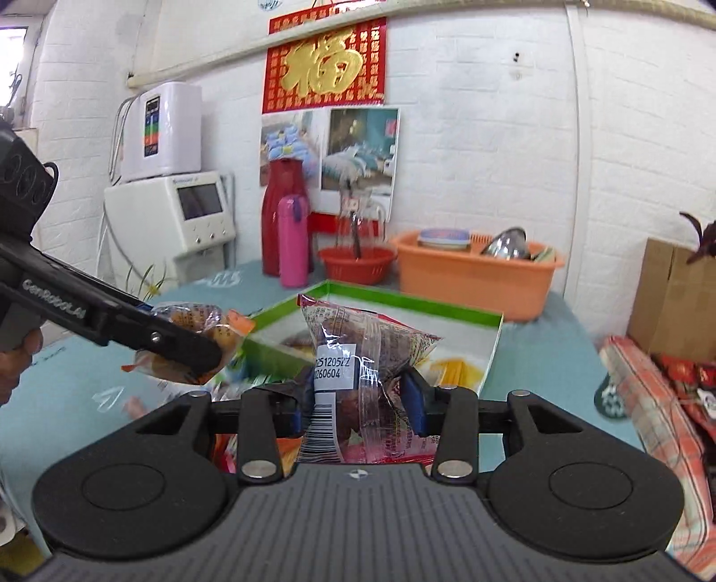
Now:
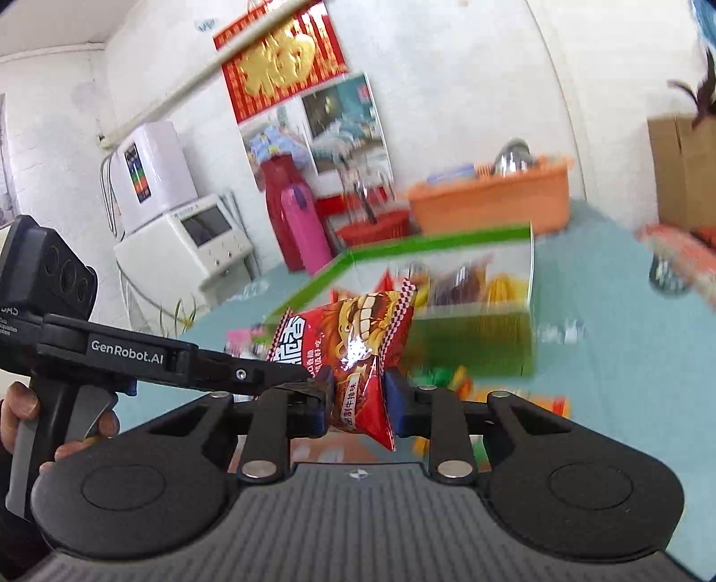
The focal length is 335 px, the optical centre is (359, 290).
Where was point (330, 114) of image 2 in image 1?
[352, 136]
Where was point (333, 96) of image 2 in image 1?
[361, 120]
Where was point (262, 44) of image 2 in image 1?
[313, 43]
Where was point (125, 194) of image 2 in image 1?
[134, 142]
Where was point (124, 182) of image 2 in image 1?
[136, 130]
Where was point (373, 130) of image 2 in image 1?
[387, 167]
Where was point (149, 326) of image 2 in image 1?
[114, 277]
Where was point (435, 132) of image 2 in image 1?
[444, 188]
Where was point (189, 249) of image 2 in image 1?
[175, 218]
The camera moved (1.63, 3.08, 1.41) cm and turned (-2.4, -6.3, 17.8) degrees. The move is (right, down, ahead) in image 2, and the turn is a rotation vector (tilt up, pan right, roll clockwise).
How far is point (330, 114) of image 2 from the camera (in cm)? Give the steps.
Same point in image 1: (352, 136)
Lens distortion: too large to triangulate
Estimated depth ≈ 72.9 cm
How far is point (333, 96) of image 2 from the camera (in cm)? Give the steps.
Same point in image 1: (361, 120)
Lens distortion: too large to triangulate
Estimated depth ≈ 70.6 cm
